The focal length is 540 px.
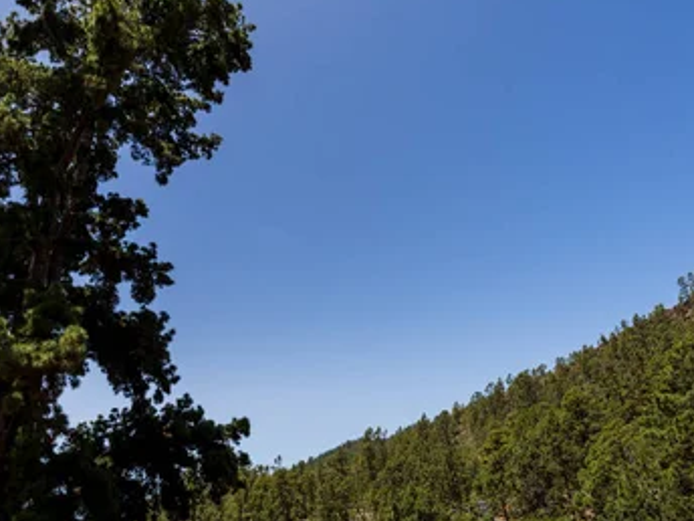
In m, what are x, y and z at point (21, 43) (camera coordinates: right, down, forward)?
(-11.61, -7.70, 17.98)

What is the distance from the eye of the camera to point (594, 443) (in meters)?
56.2

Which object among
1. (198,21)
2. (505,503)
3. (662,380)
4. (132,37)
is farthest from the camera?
(505,503)

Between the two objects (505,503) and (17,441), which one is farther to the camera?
(505,503)

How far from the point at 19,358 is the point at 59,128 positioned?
319 inches

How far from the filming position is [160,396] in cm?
1687

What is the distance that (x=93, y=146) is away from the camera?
18.1 meters

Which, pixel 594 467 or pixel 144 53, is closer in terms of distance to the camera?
pixel 144 53

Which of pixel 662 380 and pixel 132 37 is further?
pixel 662 380

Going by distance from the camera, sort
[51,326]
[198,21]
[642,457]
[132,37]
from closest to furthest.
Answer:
[51,326], [132,37], [198,21], [642,457]

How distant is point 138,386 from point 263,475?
2619 inches

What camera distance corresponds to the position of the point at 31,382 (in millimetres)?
12534

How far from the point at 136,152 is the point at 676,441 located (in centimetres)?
4037

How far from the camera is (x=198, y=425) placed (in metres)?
15.9

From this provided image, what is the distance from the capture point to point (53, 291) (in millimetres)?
13183

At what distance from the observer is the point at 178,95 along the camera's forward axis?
762 inches

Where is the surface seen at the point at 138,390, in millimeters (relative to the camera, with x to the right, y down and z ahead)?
(-6958, 4287, 16943)

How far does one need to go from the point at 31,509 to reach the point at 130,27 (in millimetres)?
13047

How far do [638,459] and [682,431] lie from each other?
4.88 meters

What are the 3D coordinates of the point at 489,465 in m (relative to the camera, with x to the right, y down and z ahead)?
(16.53, 24.95, 68.67)

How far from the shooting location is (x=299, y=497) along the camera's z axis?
217 feet

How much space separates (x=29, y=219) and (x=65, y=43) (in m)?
7.00

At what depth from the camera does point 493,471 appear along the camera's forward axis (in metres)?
67.0
